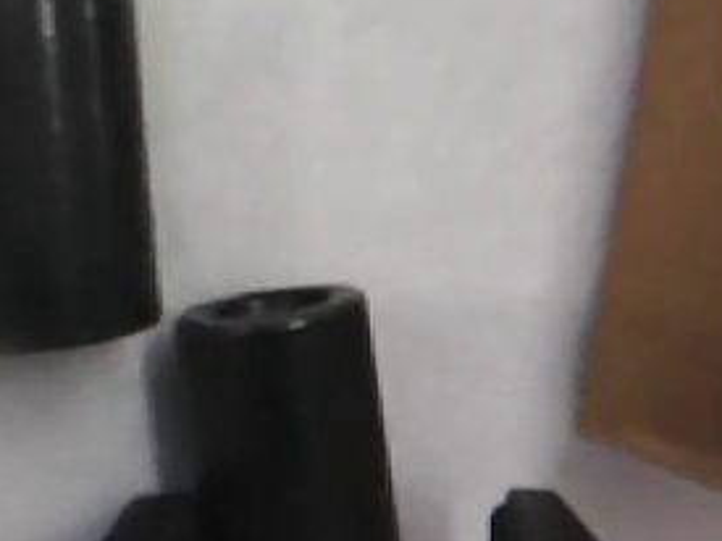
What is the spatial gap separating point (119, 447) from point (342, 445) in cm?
2.3

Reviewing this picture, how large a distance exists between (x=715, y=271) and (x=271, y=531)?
0.048 metres

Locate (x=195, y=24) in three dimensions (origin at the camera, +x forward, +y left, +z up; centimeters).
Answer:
(12.4, 1.6, 2.4)

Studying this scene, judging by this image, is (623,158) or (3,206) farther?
(623,158)

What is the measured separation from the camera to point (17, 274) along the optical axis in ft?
0.335

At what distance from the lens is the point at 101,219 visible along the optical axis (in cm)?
10.5

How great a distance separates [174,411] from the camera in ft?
0.416

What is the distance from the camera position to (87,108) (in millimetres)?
105

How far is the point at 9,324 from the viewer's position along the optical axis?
0.103 meters

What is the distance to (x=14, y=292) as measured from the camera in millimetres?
102

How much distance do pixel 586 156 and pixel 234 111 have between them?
41mm

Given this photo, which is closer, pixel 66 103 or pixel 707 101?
pixel 66 103

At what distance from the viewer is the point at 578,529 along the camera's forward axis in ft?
0.359

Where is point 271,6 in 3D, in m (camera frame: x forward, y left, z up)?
(0.127, 0.009, 0.026)

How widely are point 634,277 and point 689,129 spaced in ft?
0.053

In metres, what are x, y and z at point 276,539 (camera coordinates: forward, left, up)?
(0.114, 0.007, -0.023)

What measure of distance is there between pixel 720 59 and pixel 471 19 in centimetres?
2.6

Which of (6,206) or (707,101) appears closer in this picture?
(6,206)

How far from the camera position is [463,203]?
0.450ft

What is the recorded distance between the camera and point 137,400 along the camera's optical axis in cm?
12.5
